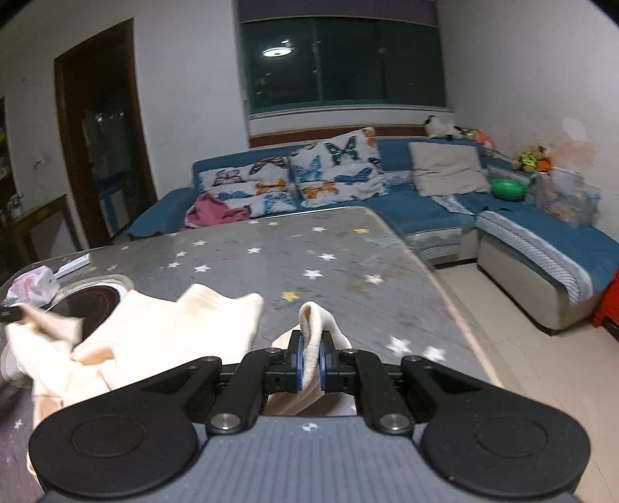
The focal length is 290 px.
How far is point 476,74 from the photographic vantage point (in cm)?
186.7

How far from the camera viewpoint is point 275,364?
0.314ft

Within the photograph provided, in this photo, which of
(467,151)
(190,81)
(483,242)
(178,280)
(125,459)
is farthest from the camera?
(467,151)

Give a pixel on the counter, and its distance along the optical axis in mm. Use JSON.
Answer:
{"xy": [291, 255], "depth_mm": 477}

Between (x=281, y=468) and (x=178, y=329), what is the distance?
1.038 feet

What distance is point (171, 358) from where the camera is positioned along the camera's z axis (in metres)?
0.27

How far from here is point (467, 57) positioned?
187.2cm

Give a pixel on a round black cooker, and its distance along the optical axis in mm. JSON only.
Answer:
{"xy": [93, 306], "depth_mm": 398}

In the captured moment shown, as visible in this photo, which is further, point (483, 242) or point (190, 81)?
point (190, 81)

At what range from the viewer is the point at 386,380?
0.250ft

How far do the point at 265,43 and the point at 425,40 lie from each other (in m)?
1.66

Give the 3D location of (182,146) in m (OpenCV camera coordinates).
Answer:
(-0.954, -0.905, 1.847)

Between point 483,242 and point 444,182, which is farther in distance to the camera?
point 444,182

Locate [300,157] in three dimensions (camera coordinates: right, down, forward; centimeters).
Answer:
(-6.6, -72.9, 180.6)

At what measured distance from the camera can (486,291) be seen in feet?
4.42

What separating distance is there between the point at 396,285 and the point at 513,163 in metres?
2.05

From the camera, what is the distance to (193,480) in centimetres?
3.6

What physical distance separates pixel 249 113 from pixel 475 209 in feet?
6.61

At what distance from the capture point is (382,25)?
2.06 meters

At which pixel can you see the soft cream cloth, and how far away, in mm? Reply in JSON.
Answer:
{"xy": [170, 329], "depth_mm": 317}
